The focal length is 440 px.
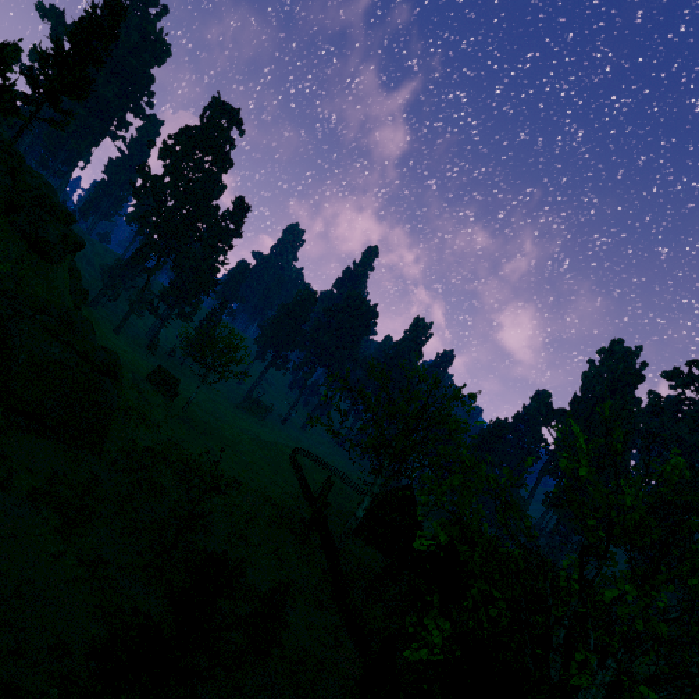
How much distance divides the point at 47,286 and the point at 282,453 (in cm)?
3677

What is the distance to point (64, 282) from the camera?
36873 millimetres

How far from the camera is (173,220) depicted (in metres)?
64.8

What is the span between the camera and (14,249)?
30.2 meters

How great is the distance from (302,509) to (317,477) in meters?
26.0

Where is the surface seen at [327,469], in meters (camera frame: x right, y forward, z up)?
(-3.67, 71.30, -19.49)

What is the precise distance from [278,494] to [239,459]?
6148 mm

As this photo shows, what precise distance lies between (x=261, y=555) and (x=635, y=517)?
23.8m

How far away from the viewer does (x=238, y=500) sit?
32.6m

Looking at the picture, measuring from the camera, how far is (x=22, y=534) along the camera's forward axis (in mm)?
14713

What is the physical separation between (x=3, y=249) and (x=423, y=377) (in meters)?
31.3

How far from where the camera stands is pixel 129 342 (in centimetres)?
7053

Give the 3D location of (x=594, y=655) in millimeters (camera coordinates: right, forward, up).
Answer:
(5908, 10798, -7414)

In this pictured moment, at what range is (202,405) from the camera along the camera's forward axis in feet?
209

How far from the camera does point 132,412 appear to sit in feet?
113

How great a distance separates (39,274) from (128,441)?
15.1 m

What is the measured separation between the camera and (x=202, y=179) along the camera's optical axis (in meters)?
71.7

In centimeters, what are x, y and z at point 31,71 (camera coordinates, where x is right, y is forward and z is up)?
(-2494, 3445, 2173)
